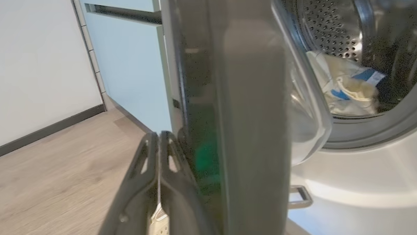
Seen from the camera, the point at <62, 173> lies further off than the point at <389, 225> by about 48 centimeters.
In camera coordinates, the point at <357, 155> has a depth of 38 centimeters.
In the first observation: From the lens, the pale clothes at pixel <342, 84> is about 48 centimeters away.
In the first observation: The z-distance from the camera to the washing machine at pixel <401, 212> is 36 centimeters.
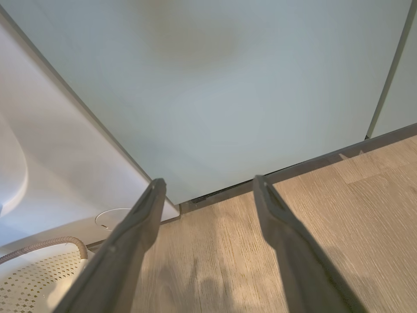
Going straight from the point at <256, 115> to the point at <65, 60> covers 25 centimeters.
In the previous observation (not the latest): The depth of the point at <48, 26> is 96 centimeters.
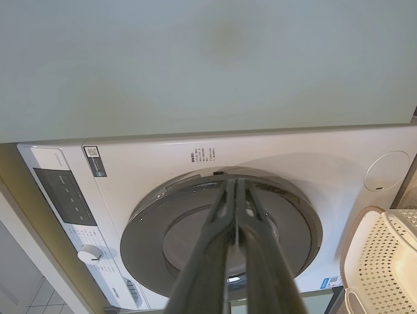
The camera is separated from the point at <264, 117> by 41 centimeters.
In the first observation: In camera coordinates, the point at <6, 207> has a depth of 73 centimeters.
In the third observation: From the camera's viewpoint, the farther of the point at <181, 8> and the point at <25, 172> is the point at <25, 172>.
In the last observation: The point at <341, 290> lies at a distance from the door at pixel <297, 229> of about 47 centimeters.
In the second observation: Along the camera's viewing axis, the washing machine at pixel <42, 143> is 28 centimeters out.
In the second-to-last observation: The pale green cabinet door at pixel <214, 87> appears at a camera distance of 27 centimeters.
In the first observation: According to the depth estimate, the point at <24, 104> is 102 centimeters from the camera.
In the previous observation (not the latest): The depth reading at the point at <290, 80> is 28 centimeters.
